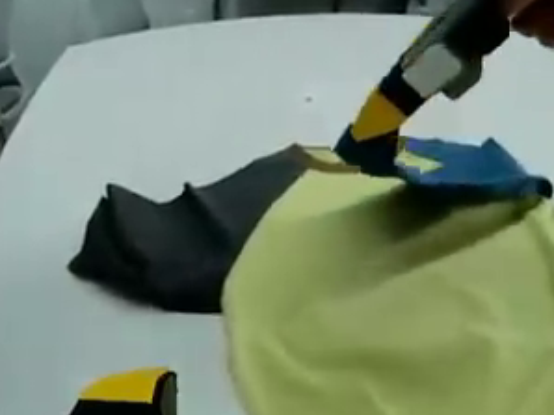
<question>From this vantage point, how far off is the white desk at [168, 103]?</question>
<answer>The camera is 56.6 centimeters from the white desk at [168, 103].</answer>
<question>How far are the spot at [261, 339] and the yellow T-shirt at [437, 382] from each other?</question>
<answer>~11.9 centimeters</answer>
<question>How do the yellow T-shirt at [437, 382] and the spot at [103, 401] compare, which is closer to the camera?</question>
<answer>Looks like the spot at [103, 401].</answer>
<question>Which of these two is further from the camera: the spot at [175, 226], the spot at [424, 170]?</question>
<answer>The spot at [424, 170] lies farther out.</answer>
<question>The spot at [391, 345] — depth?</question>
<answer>Estimated at 24.6 centimeters.</answer>
